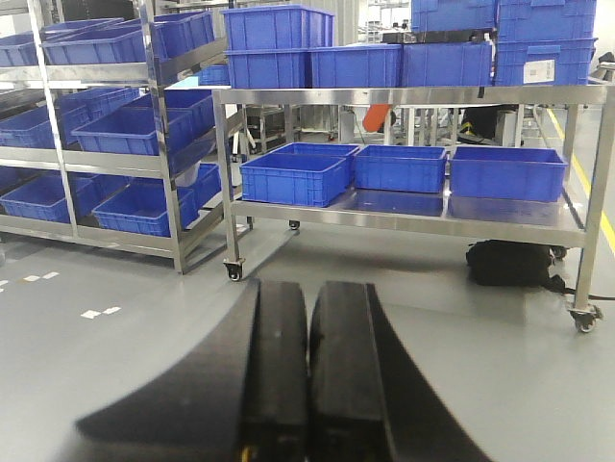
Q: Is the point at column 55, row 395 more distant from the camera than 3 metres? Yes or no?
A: no
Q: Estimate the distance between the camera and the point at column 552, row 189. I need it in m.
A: about 1.85 metres
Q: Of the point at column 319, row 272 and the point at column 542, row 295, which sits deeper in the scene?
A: the point at column 319, row 272
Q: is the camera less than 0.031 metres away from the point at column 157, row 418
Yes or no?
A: no
